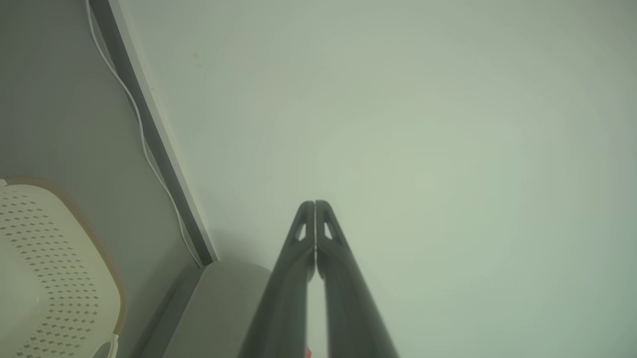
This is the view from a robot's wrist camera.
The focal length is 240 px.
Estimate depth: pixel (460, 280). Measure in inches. 35.6 in
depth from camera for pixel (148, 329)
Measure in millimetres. 628 mm
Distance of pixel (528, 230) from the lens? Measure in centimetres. 76.1 cm
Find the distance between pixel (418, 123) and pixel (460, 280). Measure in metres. 0.651 m
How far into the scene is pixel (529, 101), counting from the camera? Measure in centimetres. 57.0 cm
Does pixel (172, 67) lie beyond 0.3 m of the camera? yes
